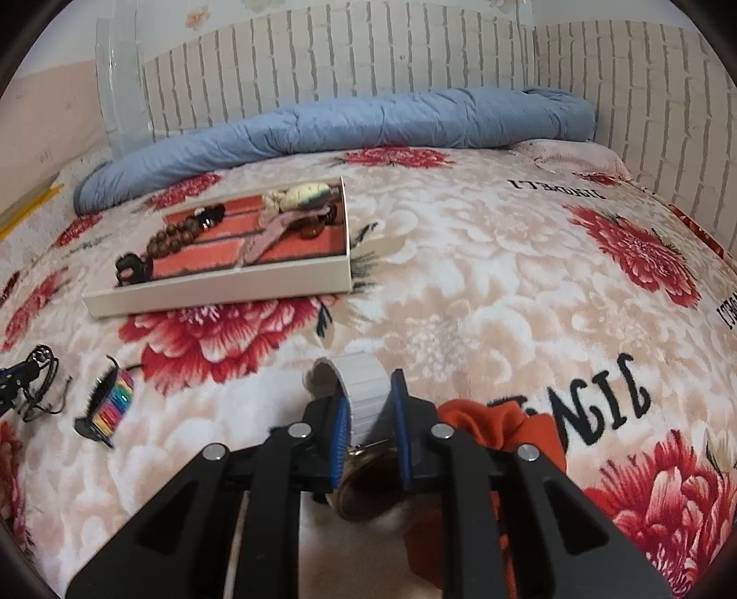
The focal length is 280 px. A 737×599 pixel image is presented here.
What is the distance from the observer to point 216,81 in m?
0.801

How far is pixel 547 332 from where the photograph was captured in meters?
0.189

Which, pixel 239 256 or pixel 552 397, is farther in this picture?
pixel 239 256

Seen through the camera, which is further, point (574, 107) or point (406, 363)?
point (574, 107)

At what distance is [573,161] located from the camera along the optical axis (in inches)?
23.26

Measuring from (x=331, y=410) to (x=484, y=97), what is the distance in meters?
0.940

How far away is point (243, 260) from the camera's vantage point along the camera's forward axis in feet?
0.948

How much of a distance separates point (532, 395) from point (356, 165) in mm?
536

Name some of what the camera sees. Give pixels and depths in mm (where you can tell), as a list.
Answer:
- watch (364, 392): 102 mm
- orange scrunchie (502, 419)

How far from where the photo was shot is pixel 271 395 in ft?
0.554

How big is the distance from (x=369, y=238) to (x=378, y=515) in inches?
10.49

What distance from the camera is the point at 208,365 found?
18.6 centimetres

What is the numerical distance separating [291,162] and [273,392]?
2.082 feet

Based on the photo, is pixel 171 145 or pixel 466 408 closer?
pixel 466 408

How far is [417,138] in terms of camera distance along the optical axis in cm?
68.9

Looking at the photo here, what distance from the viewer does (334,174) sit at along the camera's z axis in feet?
1.633

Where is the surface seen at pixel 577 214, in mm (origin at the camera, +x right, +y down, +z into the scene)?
(347, -147, 364)

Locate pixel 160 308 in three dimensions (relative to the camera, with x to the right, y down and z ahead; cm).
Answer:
(-20.9, 0.6, 22.9)
